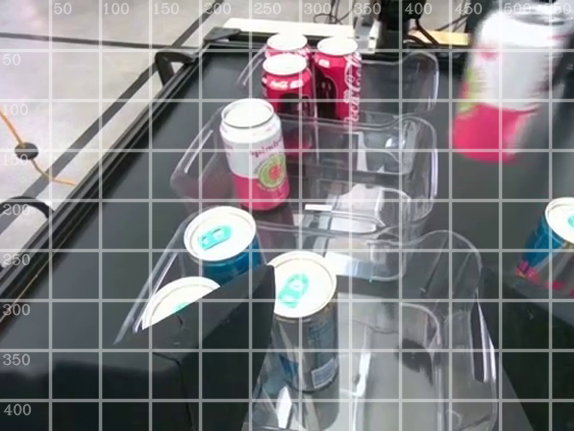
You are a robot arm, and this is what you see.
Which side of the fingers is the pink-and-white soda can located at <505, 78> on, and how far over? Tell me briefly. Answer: From here, 3.2 in right.
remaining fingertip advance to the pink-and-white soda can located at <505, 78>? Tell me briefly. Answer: Looks like 5.7 in.
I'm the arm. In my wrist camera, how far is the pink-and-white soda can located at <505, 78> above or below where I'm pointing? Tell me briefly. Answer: It's 2.2 in up.
